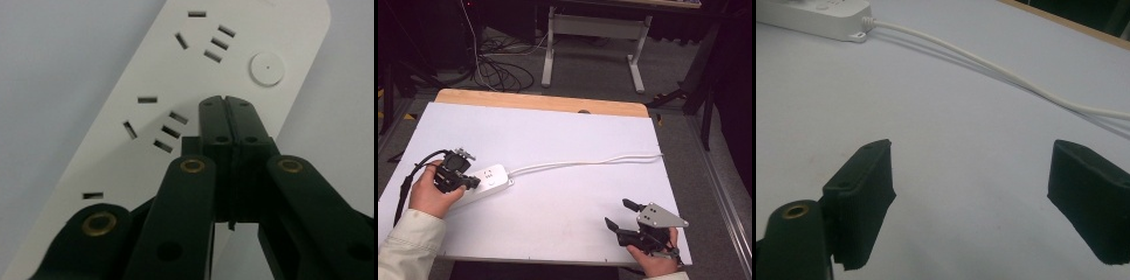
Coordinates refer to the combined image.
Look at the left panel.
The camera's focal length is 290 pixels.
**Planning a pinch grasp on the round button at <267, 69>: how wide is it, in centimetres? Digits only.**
1.5

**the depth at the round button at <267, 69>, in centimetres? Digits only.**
12.1

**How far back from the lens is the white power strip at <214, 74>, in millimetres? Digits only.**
120

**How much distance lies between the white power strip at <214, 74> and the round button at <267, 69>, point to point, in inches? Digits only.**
0.9

